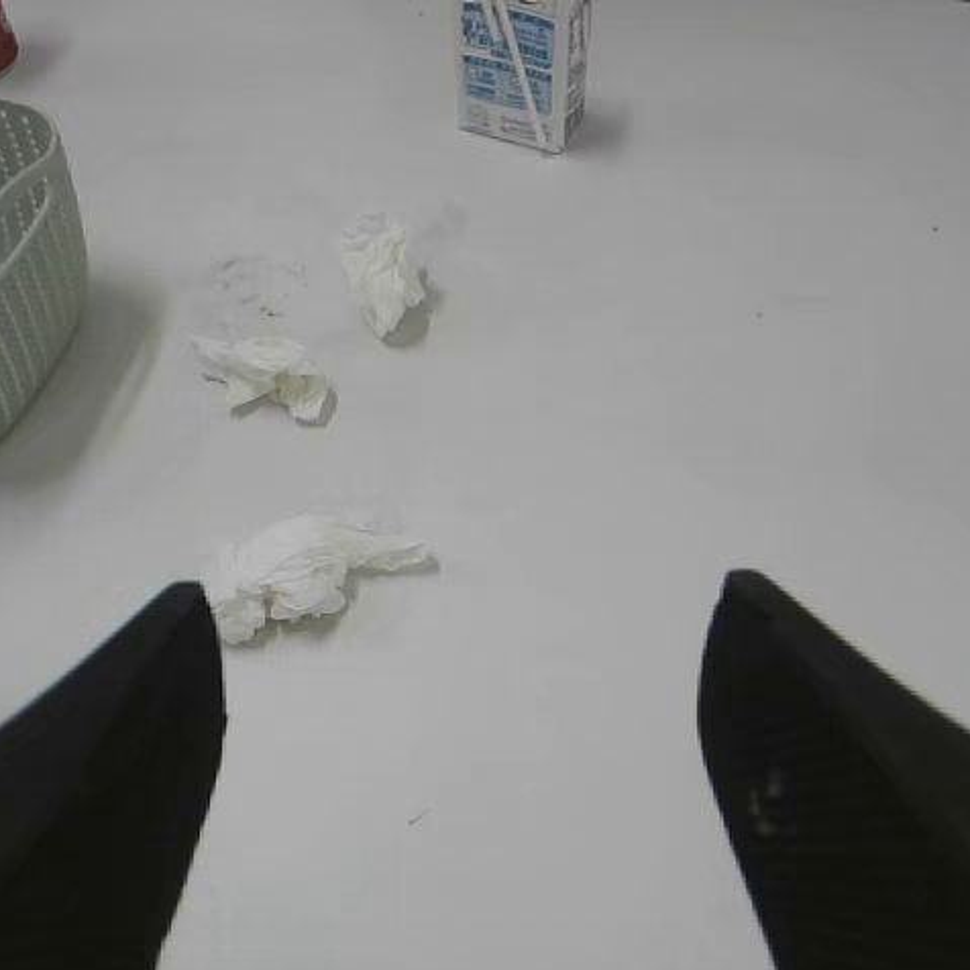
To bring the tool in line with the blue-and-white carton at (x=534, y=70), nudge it right.
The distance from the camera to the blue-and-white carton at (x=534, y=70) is 0.503 m.
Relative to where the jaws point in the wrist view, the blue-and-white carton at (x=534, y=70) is 0.039 m up.
